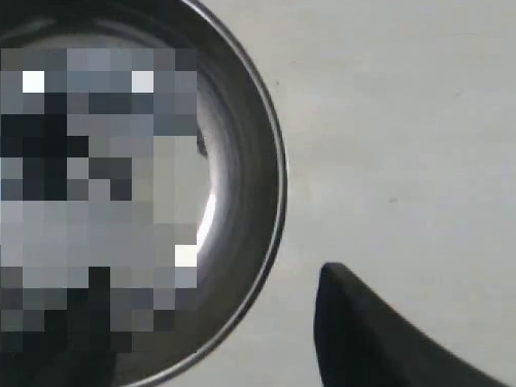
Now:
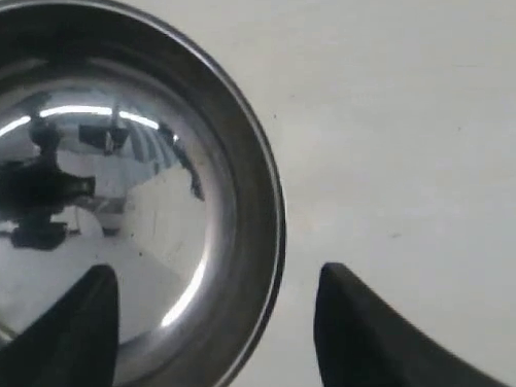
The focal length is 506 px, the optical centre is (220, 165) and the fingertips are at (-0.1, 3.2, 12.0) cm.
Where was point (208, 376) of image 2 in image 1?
[208, 327]
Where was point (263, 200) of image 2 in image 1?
[265, 158]
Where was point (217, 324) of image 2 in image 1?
[218, 281]
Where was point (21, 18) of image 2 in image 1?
out of view
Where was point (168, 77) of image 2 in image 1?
[173, 38]
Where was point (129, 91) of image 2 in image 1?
[134, 52]
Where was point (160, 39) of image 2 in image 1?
out of view
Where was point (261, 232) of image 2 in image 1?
[262, 190]
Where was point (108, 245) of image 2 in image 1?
[116, 204]
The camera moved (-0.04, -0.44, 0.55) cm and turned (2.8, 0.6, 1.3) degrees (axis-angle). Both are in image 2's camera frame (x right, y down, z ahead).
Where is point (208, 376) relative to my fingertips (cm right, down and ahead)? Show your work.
In image 1: (208, 327)
Lens distortion: small
With the camera's turn undone = (208, 327) rotated by (-2.8, -0.6, -1.3) degrees = (206, 355)
Shift in y = 355 - 376 = -21 px
Pixels from centre = 355 - 165 = 190 px
Depth = (focal length × move down - pixels from centre × move ahead) / shift = (506 × (-0.44) - 190 × 0.55) / (-21) = (-222.64 - 104.5) / (-21) = -327.14 / (-21) = 15.6 cm
Right of the camera = (x - centre x) × depth / focal length = (208 - 220) × 15.6 / 506 = -0.4 cm
Down from the camera = (y - centre y) × depth / focal length = (376 - 165) × 15.6 / 506 = 6.5 cm
From the fingertips = (right, down, depth) - fingertips = (-0.4, 6.5, 15.6) - (-0.1, 3.2, 12.0) = (-0.3, 3.3, 3.6) cm
Is that point where the fingertips would close? no
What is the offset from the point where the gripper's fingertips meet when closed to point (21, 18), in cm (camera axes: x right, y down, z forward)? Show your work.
In image 1: out of view, so can't triangulate
Depth ≈ 15.7 cm
Right of the camera = (x - centre x) × depth / focal length = (21 - 220) × 15.7 / 506 = -6.2 cm
Down from the camera = (y - centre y) × depth / focal length = (18 - 165) × 15.7 / 506 = -4.6 cm
From the fingertips = (right, down, depth) - fingertips = (-6.2, -4.6, 15.7) - (-0.1, 3.2, 12.0) = (-6.1, -7.8, 3.7) cm
Is that point where the fingertips would close? no
